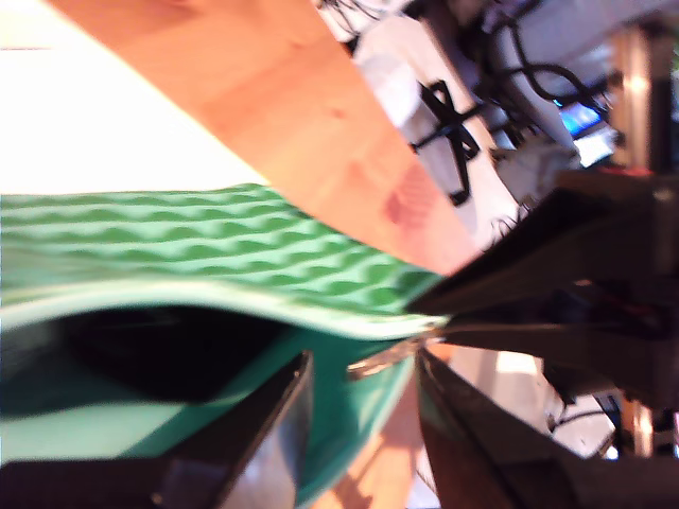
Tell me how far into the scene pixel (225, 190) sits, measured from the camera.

Approximately 0.279 metres.

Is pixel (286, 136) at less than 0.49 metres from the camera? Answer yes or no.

yes

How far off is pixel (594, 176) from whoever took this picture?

Roughly 0.162 metres.

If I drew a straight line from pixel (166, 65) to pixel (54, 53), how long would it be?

0.062 metres or so.

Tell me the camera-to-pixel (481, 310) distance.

That's 0.175 metres.

